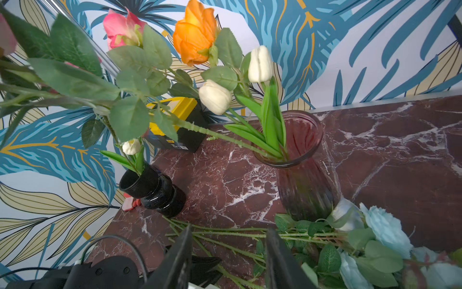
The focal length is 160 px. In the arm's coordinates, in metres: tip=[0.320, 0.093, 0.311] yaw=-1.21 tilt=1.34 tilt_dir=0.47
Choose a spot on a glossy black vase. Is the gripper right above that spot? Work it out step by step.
Glossy black vase: at (159, 192)
Where the gripper would land: below the image
Gap right in the image ≈ -0.320 m
Gap up in the image ≈ 0.229 m
Image right, in the arm's axes = (cos(yaw), sin(yaw)) = (cos(-1.21), sin(-1.21)) = (0.353, -0.936)
Image up, in the arm's axes = (-sin(yaw), cos(yaw)) = (0.936, 0.353)
Move = gap right * image right + gap up * image up = -0.320 * (0.353, -0.936) + 0.229 * (0.936, 0.353) = (0.101, 0.380) m
New position = tip + move = (0.320, 0.093) + (0.101, 0.380) = (0.421, 0.473) m
Distance to move = sqrt(0.101^2 + 0.380^2) = 0.393 m
Lined up (within 0.02 m)? 0.393 >= 0.02, so no
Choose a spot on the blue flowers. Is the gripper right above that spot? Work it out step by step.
Blue flowers: at (385, 230)
Where the gripper would land: below the image
Gap right in the image ≈ 0.136 m
Gap up in the image ≈ 0.054 m
Image right, in the arm's axes = (cos(yaw), sin(yaw)) = (cos(-1.21), sin(-1.21)) = (0.353, -0.936)
Image up, in the arm's axes = (-sin(yaw), cos(yaw)) = (0.936, 0.353)
Move = gap right * image right + gap up * image up = 0.136 * (0.353, -0.936) + 0.054 * (0.936, 0.353) = (0.099, -0.108) m
New position = tip + move = (0.320, 0.093) + (0.099, -0.108) = (0.419, -0.015) m
Distance to move = sqrt(0.099^2 + (-0.108)^2) = 0.147 m
Lined up (within 0.02 m)? 0.147 >= 0.02, so no
